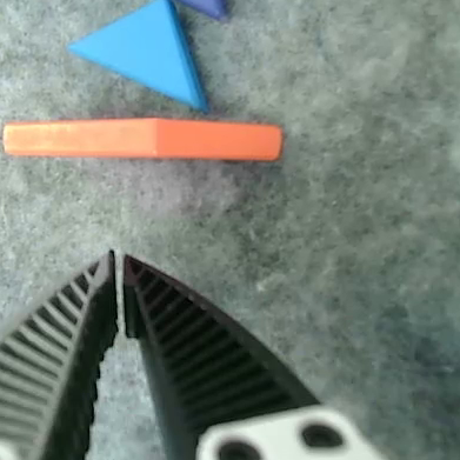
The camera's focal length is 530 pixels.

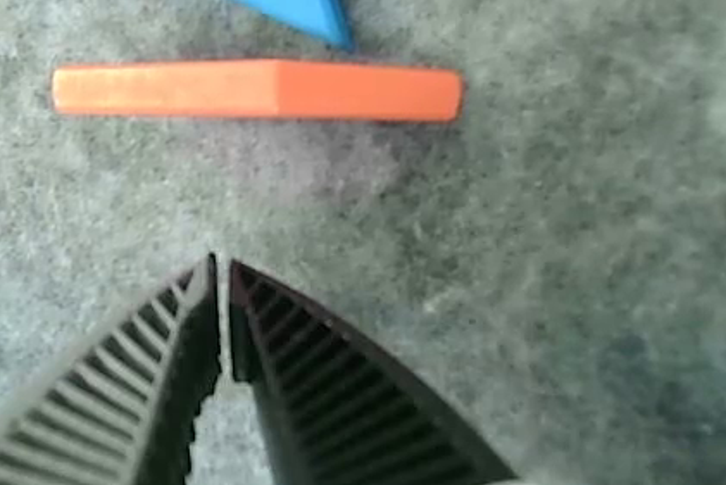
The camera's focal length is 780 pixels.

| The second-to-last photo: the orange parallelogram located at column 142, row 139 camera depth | 137 millimeters |
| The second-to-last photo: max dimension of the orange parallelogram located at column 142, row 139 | 84 millimeters |
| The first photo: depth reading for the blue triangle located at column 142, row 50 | 166 millimeters |
